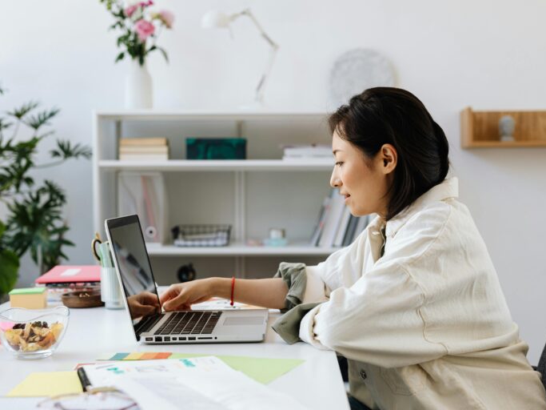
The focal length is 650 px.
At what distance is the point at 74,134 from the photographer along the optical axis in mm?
3138

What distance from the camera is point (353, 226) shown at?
2.84 meters

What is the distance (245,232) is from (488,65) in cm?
142

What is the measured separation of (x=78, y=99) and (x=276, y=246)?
120cm

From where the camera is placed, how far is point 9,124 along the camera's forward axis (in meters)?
3.00

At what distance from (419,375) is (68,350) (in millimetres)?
638

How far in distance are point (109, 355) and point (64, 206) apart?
2143mm

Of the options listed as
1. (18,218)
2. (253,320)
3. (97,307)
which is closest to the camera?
(253,320)

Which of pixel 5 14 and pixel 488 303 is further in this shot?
pixel 5 14

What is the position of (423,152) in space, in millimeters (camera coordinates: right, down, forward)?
(296, -103, 1272)

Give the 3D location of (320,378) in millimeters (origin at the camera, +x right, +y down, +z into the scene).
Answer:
(75, 270, 1012)

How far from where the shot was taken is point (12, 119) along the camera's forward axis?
3.15 metres

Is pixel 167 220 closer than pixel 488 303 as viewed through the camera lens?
No

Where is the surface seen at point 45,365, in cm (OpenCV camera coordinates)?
(-38, 27, 109)

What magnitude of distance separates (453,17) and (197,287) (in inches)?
85.3

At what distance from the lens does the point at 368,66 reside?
3051 mm

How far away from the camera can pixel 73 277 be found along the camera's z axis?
1.78 m

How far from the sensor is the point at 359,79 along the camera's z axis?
305 cm

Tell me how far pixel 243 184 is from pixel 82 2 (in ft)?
3.81

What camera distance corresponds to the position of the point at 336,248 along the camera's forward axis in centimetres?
282

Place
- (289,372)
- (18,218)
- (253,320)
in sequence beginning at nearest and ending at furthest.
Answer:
(289,372), (253,320), (18,218)

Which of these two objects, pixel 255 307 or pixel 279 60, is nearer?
pixel 255 307

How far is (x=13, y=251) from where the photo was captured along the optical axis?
2794mm
